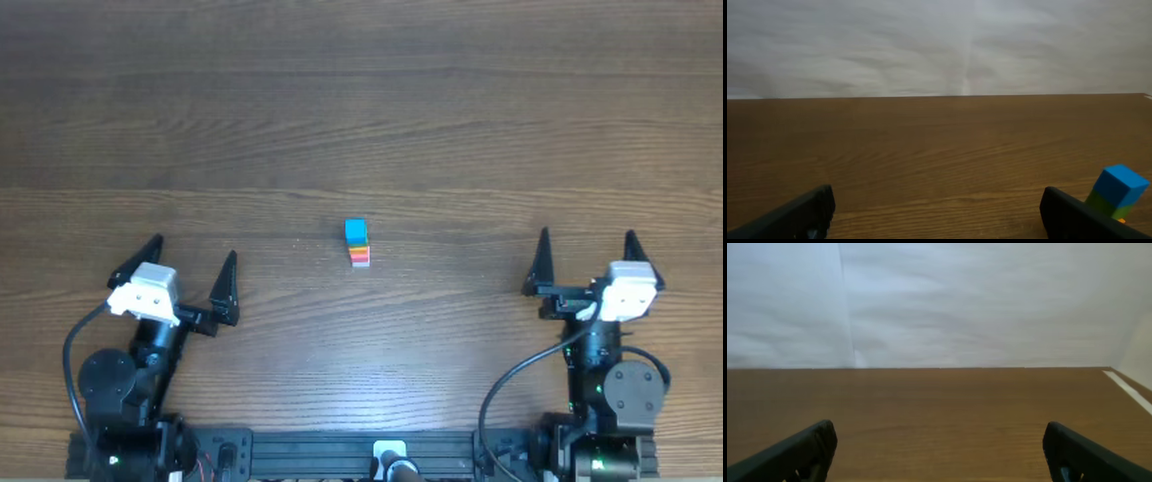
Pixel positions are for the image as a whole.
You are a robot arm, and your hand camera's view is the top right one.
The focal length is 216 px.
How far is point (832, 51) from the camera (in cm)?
54.7
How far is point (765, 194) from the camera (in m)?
0.301
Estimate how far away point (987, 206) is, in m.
0.314
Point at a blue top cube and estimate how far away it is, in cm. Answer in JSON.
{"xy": [1119, 188], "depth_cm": 21.5}
